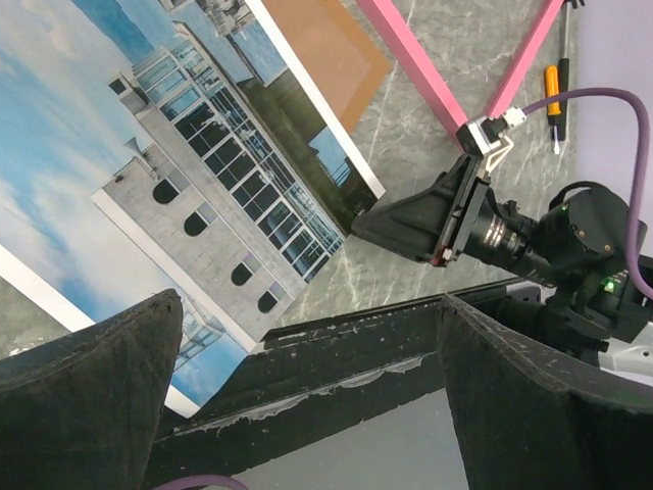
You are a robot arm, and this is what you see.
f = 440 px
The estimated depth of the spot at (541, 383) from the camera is 0.076 meters.
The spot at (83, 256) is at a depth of 0.320 meters.
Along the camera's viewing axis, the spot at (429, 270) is 0.543 meters out.
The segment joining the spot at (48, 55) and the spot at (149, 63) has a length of 0.067 meters.
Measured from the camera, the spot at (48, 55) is 0.298 meters away.
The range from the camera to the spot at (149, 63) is 0.336 meters.
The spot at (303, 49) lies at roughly 0.417 meters from the camera.
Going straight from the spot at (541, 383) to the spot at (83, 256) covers 0.326 meters.
